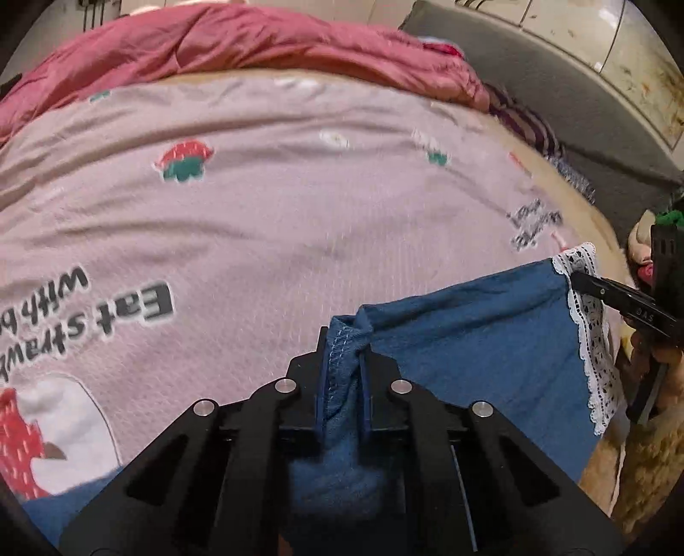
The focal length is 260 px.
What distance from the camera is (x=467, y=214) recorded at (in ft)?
0.865

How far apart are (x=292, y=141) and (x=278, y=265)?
145mm

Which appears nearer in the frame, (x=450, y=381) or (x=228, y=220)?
(x=450, y=381)

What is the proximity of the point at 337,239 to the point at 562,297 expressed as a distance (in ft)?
0.761

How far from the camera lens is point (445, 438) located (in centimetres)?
5.5

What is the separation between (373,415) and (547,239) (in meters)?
0.368

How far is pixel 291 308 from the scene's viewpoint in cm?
14.5

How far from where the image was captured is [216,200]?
17.0cm

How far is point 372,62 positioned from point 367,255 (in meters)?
0.646

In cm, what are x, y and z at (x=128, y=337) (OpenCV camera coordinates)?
(-11.4, 3.5, 10.4)

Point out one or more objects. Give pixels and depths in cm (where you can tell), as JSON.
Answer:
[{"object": "pink blanket", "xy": [278, 205], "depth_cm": 18.5}, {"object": "grey padded headboard", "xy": [555, 94]}]

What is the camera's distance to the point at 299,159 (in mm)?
223

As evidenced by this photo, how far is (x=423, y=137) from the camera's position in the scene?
0.331 metres

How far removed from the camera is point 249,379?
0.116 meters

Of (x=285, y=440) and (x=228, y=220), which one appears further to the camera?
(x=228, y=220)

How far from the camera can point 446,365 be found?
0.438 ft

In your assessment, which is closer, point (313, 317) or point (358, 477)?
point (358, 477)

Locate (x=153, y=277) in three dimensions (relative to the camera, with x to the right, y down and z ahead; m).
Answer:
(-0.110, 0.003, 0.126)
